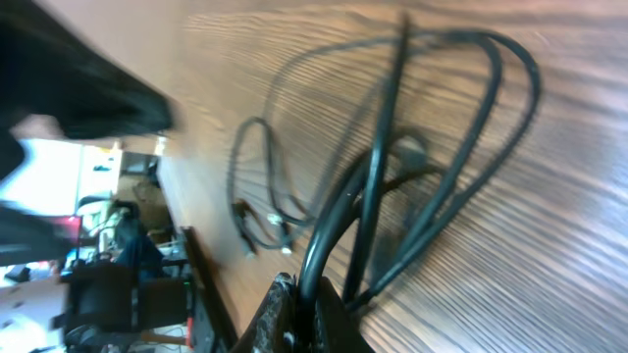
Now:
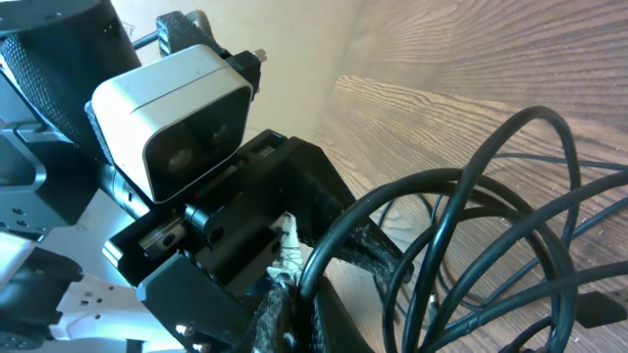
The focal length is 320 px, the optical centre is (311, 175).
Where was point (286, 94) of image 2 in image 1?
[125, 43]
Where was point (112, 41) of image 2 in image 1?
moved
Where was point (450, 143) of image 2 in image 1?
[281, 59]
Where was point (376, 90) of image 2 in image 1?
[218, 23]
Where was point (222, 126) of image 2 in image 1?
moved
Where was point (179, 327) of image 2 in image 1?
out of view
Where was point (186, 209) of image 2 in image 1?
out of view
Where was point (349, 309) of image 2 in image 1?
[217, 256]
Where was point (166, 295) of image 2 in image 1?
moved
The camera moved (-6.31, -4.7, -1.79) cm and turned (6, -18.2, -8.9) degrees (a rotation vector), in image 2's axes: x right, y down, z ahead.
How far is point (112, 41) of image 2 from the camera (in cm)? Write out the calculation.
Match in image 1: it moved, so can't triangulate
Estimated depth ≈ 14.7 cm
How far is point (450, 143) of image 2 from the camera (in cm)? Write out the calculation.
Match in image 1: (281, 59)
Lens distortion: small
Corrected for the turn = (281, 59) rotated by (-6, 18.2, 8.9) degrees = (399, 98)
Disparity in x = 399 − 450 = -51 px
Pixels from centre = 399 − 311 = 88 px
Depth = (focal length × move right − pixels from centre × move ahead) ÷ disparity = (320 × (-6.31) − 88 × (-1.79)) ÷ (-51) = (-2019.2 − (-157.52)) ÷ (-51) = -1861.68 ÷ (-51) = 36.5 cm
